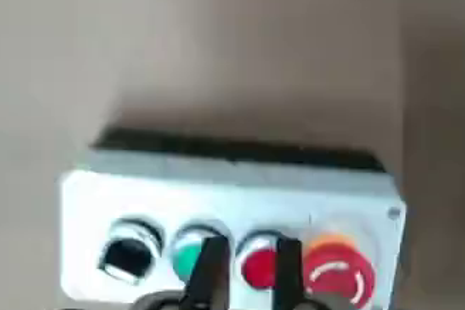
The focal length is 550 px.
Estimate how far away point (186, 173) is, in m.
0.282
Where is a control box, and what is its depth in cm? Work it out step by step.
Pixel: (231, 198)
Edges: (59, 210), (403, 237)
Apparent span = sqrt((403 - 59)^2 + (237 - 210)^2) = 345 px
Real span ≈ 17.2 cm
Depth = focal length * real span / apparent span = 550 * 17.2 / 345 = 27.4 cm
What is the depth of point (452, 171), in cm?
34.5
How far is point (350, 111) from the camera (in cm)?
33.2
